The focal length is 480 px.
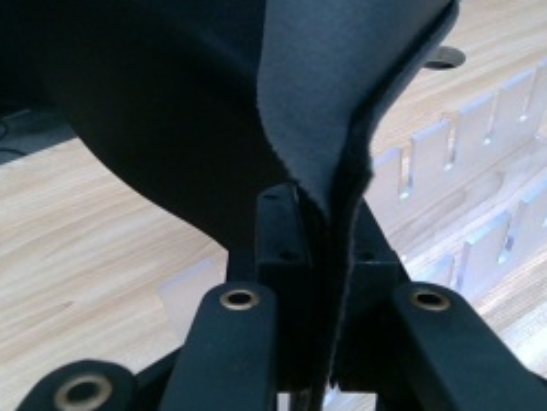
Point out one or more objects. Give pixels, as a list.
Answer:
- clear slotted plastic rack (495,187)

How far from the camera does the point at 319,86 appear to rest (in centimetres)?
6.4

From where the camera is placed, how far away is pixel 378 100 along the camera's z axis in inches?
2.62

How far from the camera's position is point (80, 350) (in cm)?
32.7

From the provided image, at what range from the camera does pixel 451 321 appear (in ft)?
0.235

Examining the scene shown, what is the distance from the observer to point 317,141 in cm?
6.8

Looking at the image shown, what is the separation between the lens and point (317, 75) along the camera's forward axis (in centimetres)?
6.3

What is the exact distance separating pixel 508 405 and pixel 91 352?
1.051 feet

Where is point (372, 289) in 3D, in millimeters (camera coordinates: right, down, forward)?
(17, 14, 83)

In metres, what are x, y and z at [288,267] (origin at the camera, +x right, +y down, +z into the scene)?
(0.003, 0.011, 0.083)

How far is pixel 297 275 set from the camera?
0.083m

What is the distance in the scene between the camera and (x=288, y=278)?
3.26 inches
